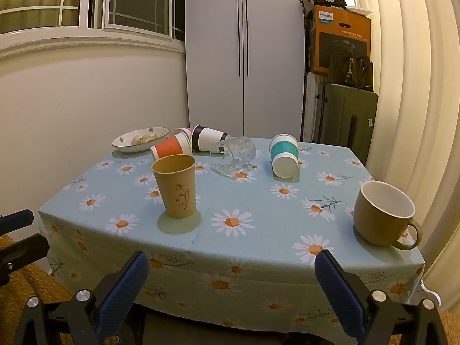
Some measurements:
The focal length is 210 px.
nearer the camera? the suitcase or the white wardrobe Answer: suitcase
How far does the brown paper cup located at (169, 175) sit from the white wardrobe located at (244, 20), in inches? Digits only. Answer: 67.8
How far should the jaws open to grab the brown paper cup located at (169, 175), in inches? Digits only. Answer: 2.2
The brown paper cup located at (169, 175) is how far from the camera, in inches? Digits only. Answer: 11.1
